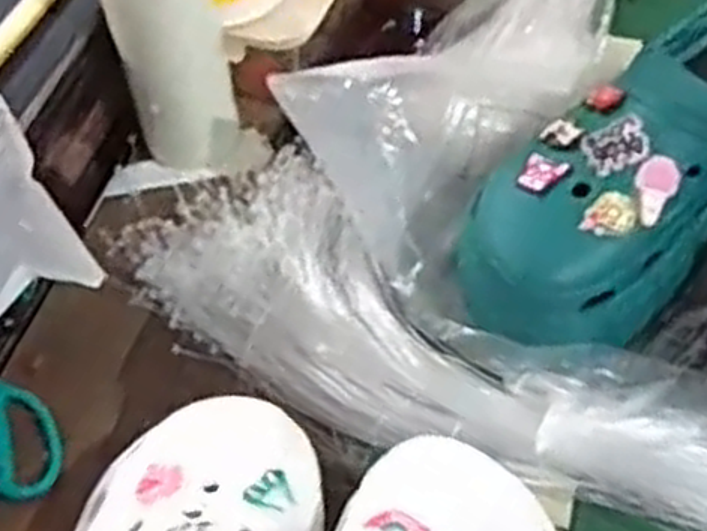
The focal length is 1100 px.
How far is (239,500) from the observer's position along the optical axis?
0.484 m

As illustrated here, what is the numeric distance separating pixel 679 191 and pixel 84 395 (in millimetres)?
343

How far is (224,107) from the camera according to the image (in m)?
0.723

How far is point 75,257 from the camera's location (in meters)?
0.554

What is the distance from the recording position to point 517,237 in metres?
0.597

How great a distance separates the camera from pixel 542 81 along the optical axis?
0.728 metres

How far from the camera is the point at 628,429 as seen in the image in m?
0.568

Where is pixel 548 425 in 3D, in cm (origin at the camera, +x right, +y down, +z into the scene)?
(9.8, 8.2, 56.5)

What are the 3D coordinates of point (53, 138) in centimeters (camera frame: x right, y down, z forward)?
(-17.8, -7.5, 64.5)

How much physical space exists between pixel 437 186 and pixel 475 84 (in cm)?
7.4

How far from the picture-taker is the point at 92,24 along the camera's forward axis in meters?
0.660

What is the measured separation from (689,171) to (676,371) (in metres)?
0.105

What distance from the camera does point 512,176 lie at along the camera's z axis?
0.609 m

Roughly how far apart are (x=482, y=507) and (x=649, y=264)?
17.8 centimetres

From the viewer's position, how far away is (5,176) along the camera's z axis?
555mm

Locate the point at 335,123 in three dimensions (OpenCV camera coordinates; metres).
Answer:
(-0.011, -0.082, 0.651)
